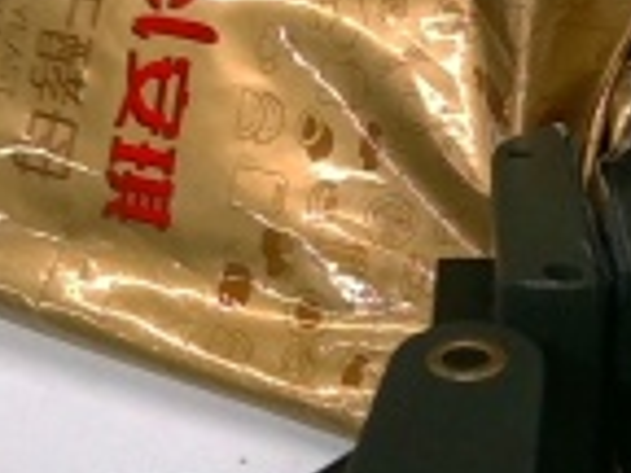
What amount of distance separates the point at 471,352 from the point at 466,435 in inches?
0.42

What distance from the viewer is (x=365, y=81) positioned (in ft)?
0.318

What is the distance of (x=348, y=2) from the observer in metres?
0.098

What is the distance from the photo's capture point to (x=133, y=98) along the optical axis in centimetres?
12.4

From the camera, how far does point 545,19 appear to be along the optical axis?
9.1 centimetres

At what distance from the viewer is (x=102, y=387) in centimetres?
13.6

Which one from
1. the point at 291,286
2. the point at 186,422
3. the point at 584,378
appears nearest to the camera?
the point at 584,378

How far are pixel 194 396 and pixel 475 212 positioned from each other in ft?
0.175

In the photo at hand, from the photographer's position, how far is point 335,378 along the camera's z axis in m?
0.098

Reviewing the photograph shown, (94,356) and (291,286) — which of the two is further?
(94,356)

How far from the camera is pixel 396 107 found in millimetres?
96

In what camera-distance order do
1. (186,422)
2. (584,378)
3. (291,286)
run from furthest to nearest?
(186,422)
(291,286)
(584,378)

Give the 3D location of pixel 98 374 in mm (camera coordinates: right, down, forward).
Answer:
(-28, 18, 137)

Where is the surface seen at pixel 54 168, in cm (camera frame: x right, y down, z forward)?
(-3.2, -0.9, 12.9)

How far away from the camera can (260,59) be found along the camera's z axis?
10.0cm

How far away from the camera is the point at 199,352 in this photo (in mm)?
119

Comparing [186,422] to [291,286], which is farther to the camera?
[186,422]

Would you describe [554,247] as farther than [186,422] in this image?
No

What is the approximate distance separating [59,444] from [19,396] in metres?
0.011

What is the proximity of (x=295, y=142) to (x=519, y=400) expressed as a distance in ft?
0.137

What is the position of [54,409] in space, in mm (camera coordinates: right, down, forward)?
(-34, 23, 137)
